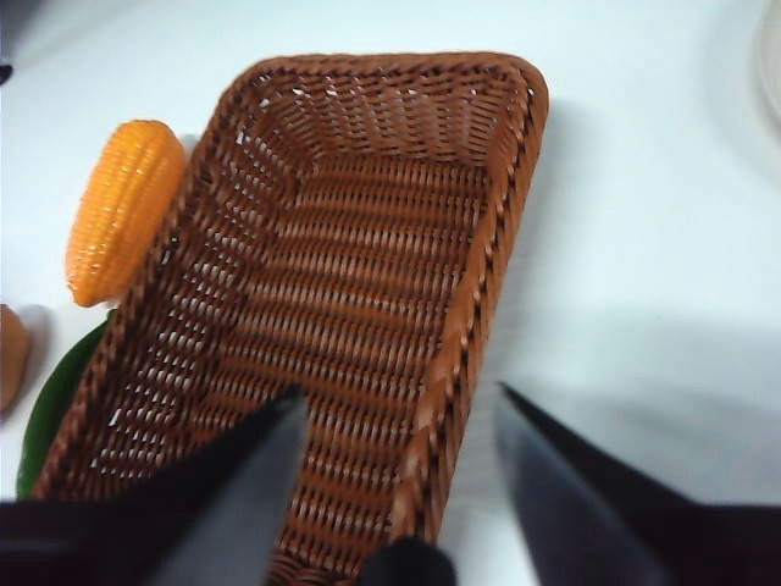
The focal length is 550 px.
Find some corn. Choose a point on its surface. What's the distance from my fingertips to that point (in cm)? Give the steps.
Where the fingertips would meet: at (399, 397), depth: about 13.4 cm
Corn: at (137, 176), depth: about 35.7 cm
Forward = object depth - fingertip depth = 35.7 - 13.4 = 22.3 cm
Right of the fingertips: about -17.0 cm
Down from the fingertips: about -10.0 cm
Straight-line distance = sqrt(forward^2 + right^2 + down^2) = sqrt(22.3^2 + (-17.0)^2 + (-10.0)^2) = 29.8 cm
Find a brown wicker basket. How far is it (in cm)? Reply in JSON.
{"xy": [330, 255], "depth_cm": 33.4}
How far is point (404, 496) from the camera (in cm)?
21.0
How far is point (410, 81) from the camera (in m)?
0.305
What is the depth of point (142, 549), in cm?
6.7
